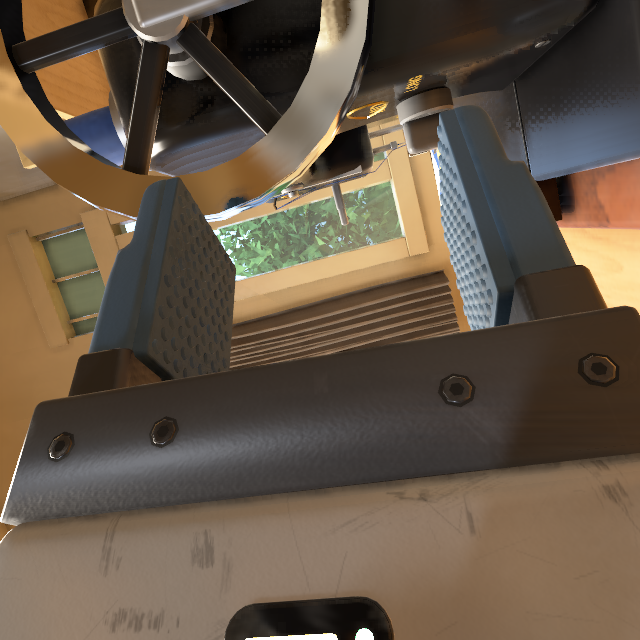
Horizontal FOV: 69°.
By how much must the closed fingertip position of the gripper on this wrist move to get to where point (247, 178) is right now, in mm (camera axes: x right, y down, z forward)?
(-24, -14, 24)

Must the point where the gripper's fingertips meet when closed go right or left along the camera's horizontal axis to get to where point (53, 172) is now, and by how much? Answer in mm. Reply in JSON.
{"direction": "left", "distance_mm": 90}

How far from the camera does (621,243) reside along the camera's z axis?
32.9 cm

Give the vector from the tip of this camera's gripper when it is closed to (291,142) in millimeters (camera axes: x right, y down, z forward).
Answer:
(-9, -24, 21)

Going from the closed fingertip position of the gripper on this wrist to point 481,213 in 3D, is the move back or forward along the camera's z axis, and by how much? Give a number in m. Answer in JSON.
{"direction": "back", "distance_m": 0.040}

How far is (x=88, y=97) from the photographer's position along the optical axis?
606mm

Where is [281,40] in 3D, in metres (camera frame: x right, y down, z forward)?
(-0.014, -0.104, 0.172)

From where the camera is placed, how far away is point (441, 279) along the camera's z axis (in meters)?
1.55

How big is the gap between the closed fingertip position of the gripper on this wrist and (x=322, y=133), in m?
0.03

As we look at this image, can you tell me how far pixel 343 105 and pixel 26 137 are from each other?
106 millimetres

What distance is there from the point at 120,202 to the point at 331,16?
0.09 m

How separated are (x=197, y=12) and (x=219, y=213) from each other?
6.1cm

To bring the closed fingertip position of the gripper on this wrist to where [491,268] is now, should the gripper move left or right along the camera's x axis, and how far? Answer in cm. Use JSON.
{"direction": "right", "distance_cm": 2.9}

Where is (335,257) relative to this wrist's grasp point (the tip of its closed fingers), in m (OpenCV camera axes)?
(0.054, -0.188, 1.513)

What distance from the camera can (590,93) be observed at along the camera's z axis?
18.4cm

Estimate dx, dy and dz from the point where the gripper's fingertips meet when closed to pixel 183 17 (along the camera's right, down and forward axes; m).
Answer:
(-0.042, -0.061, 0.016)

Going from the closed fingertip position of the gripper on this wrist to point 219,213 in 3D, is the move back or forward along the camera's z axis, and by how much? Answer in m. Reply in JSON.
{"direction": "forward", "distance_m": 0.028}

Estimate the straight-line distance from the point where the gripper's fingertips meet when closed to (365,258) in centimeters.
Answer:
152.5

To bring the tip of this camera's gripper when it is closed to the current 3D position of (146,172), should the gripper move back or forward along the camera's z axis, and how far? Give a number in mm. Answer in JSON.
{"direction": "forward", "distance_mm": 32}

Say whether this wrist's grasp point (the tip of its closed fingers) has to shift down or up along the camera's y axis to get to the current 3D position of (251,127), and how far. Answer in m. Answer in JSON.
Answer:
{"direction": "up", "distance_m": 0.045}
